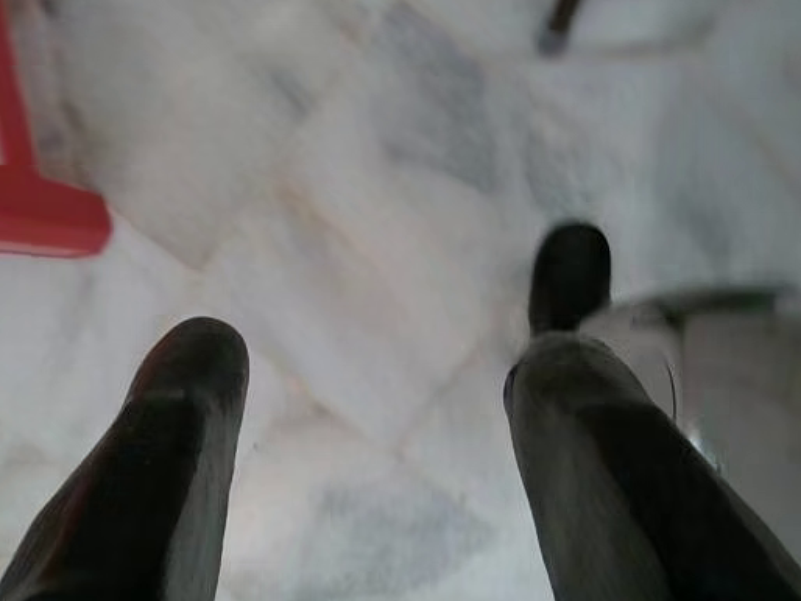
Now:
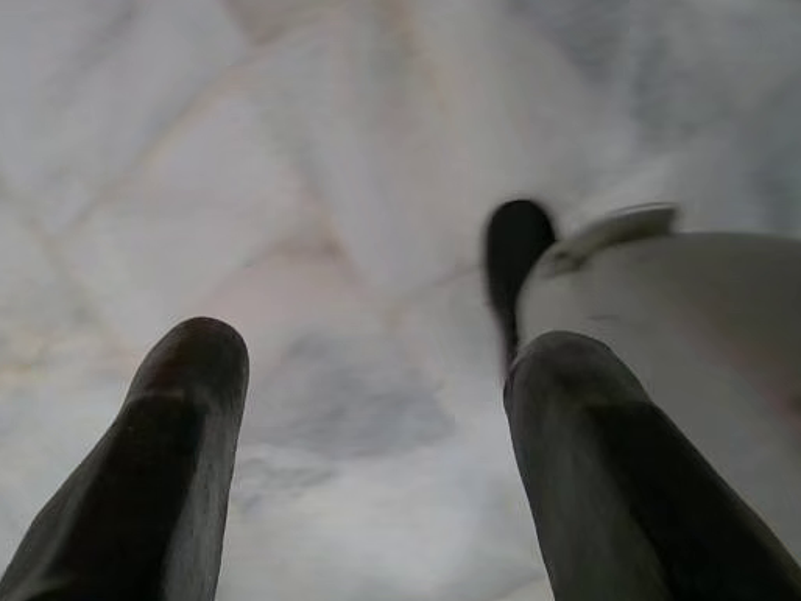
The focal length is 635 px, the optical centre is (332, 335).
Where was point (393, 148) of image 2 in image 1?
[340, 309]
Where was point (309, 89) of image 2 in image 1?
[251, 287]
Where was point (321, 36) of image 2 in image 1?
[245, 242]
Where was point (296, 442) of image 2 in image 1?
[359, 591]
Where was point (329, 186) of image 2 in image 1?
[299, 359]
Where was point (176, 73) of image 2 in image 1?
[142, 315]
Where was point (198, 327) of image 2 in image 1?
on the gripper
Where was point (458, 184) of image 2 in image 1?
[408, 318]
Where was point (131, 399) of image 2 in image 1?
on the gripper
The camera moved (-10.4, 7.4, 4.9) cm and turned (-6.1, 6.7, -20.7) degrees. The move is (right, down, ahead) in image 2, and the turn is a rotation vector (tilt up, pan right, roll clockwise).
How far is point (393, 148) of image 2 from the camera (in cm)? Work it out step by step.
In image 1: (340, 309)
Lens distortion: small
With the camera's turn undone = (340, 309) rotated by (6.1, -6.7, 20.7) degrees = (288, 233)
Disparity in x = 288 − 393 = -105 px
Pixels from centre = 288 − 332 = -44 px
Depth = (focal length × move right − pixels from centre × move ahead) ÷ disparity = (635 × (-10.4) − (-44) × 4.9) ÷ (-105) = (-6604 − (-215.6)) ÷ (-105) = -6388.4 ÷ (-105) = 60.8 cm
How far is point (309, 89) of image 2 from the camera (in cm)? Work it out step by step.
In image 1: (251, 287)
Lens distortion: small
With the camera's turn undone = (251, 287) rotated by (6.1, -6.7, 20.7) degrees = (209, 178)
Disparity in x = 209 − 309 = -100 px
Pixels from centre = 209 − 332 = -123 px
Depth = (focal length × move right − pixels from centre × move ahead) ÷ disparity = (635 × (-10.4) − (-123) × 4.9) ÷ (-100) = (-6604 − (-602.7)) ÷ (-100) = -6001.3 ÷ (-100) = 60.0 cm
